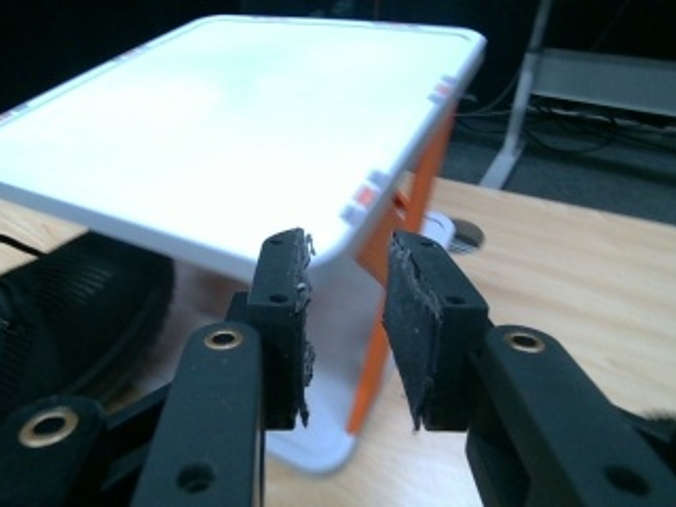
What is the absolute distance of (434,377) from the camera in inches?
3.19

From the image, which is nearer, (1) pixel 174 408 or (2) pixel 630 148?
(1) pixel 174 408

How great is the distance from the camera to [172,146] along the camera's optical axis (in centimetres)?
22.7

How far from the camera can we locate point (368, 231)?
0.591 feet

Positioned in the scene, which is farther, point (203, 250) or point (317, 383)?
point (317, 383)

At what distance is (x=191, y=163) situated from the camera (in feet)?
0.698

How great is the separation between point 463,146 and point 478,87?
0.301 metres

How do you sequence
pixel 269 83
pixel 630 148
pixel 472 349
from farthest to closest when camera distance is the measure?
1. pixel 630 148
2. pixel 269 83
3. pixel 472 349

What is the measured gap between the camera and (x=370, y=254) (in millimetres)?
206

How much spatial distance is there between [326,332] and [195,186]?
17.1 cm

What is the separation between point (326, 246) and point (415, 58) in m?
0.186

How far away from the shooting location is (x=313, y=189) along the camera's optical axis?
19.0 centimetres

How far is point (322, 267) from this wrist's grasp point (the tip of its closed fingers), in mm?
45

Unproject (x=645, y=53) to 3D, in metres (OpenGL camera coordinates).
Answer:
(1.006, 0.657, -1.563)

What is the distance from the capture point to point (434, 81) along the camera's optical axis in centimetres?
26.4

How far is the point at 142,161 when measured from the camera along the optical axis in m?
0.218

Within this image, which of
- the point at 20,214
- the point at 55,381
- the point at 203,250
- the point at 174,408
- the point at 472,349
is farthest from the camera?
the point at 20,214

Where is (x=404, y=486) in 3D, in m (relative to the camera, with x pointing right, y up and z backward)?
(0.038, -0.133, -0.264)

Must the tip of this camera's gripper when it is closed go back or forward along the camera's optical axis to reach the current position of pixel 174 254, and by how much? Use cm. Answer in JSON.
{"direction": "forward", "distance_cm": 6.3}

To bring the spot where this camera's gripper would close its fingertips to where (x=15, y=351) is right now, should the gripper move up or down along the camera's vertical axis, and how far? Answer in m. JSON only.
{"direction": "down", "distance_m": 0.039}

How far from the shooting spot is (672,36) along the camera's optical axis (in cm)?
150.6

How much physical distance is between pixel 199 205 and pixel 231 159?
3.8 centimetres

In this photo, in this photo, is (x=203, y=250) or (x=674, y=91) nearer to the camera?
(x=203, y=250)

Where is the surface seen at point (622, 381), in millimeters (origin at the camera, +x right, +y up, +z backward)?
(184, -83, -309)

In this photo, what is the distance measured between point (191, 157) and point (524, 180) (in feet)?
5.360

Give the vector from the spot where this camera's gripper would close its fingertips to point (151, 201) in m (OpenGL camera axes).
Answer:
(-0.081, 0.028, -0.077)

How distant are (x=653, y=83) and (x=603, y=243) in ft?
4.413
